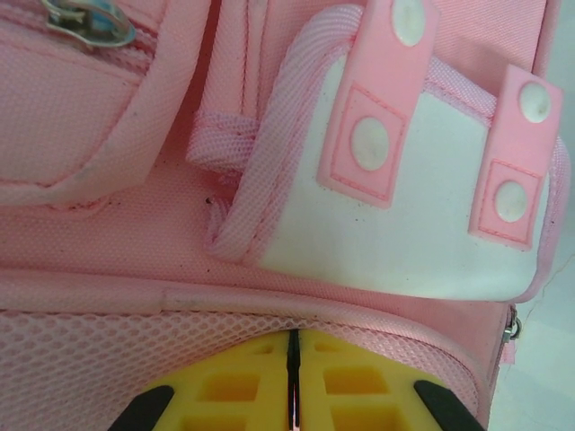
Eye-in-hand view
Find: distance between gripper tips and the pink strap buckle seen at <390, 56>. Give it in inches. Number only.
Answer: 3.0
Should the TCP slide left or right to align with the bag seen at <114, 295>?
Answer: left
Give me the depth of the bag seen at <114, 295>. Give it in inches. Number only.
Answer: 2.8
